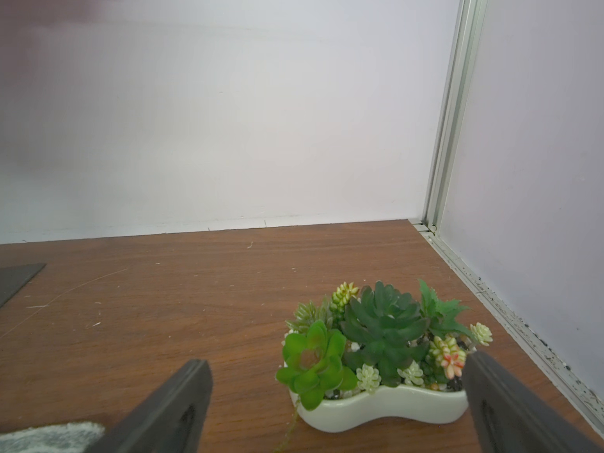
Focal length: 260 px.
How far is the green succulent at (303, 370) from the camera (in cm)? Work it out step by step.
Actual size ≈ 4.9 cm
Edges: (281, 382), (344, 350)
Apparent size = √((344 - 281)² + (382 - 350)²) = 71 px
Depth = focal length · actual size / apparent size = 260 · 4.9 / 71 = 17.9 cm
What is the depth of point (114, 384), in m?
0.237
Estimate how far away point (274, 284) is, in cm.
35.7
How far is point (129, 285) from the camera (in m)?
0.355
